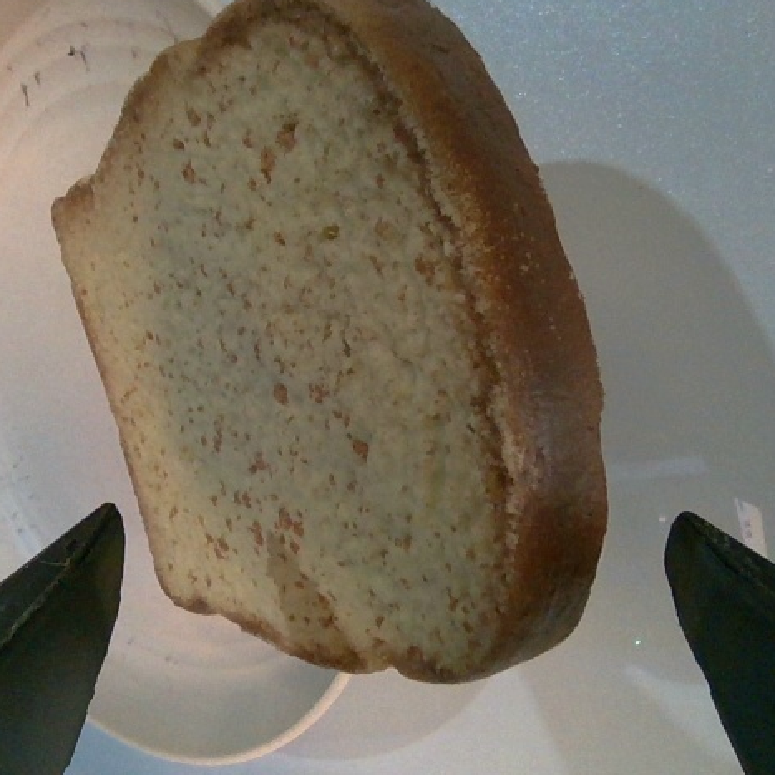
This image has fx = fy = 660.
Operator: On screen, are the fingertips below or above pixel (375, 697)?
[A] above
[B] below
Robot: A
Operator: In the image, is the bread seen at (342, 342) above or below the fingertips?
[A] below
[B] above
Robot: B
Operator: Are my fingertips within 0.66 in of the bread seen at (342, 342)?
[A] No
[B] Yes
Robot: A
